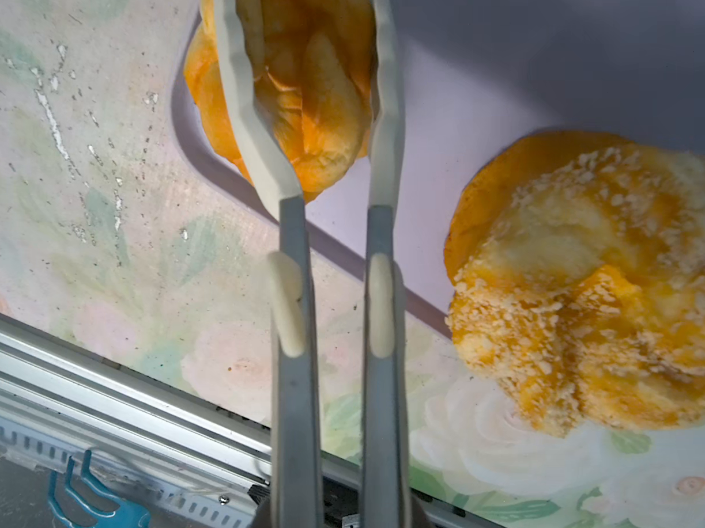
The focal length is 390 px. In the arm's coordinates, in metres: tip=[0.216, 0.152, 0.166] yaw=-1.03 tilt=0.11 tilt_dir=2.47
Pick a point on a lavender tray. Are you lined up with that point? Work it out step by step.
Lavender tray: pixel (550, 22)
Spot straight below the gripper: (356, 252)
Offset right in the image: about 0.081 m
Offset up in the image: about 0.105 m
Image right, in the arm's axes = (cos(yaw), sin(yaw)) = (cos(-1.03), sin(-1.03)) = (0.515, -0.857)
Image up, in the arm's axes = (-sin(yaw), cos(yaw)) = (0.857, 0.515)
Move = offset right * image right + offset up * image up = 0.081 * (0.515, -0.857) + 0.105 * (0.857, 0.515) = (0.132, -0.015) m
Target = tip + move = (0.216, 0.152) + (0.132, -0.015) = (0.348, 0.137) m
Length of the move = sqrt(0.132^2 + (-0.015)^2) = 0.133 m
Lined up (within 0.02 m)? 0.133 >= 0.02, so no
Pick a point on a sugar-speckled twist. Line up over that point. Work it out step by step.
Sugar-speckled twist: pixel (628, 303)
Spot straight below the gripper: (356, 252)
Offset right in the image: about 0.124 m
Offset up in the image: about 0.004 m
Image right, in the arm's axes = (cos(yaw), sin(yaw)) = (cos(-1.03), sin(-1.03)) = (0.515, -0.857)
Image up, in the arm's axes = (-sin(yaw), cos(yaw)) = (0.857, 0.515)
Move = offset right * image right + offset up * image up = 0.124 * (0.515, -0.857) + 0.004 * (0.857, 0.515) = (0.067, -0.104) m
Target = tip + move = (0.216, 0.152) + (0.067, -0.104) = (0.283, 0.048) m
Length of the move = sqrt(0.067^2 + (-0.104)^2) = 0.124 m
Already lined up (within 0.02 m)? 0.124 >= 0.02, so no
